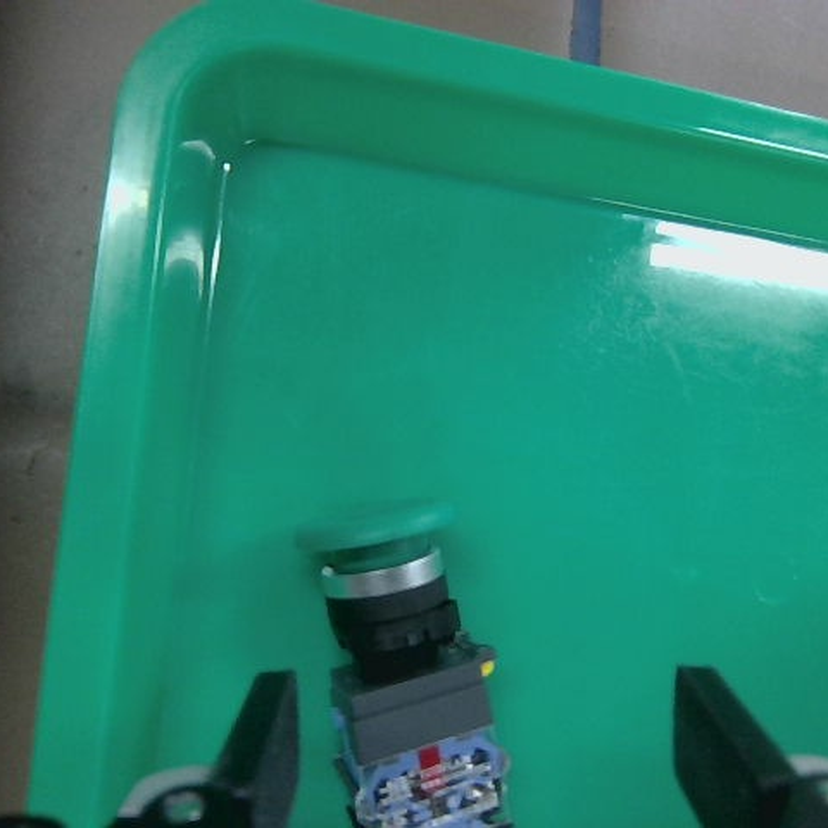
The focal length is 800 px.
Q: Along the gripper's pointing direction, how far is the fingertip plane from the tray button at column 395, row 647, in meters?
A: 0.027 m ahead.
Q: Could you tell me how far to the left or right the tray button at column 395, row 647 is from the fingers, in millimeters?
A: Close to 19 mm to the left.
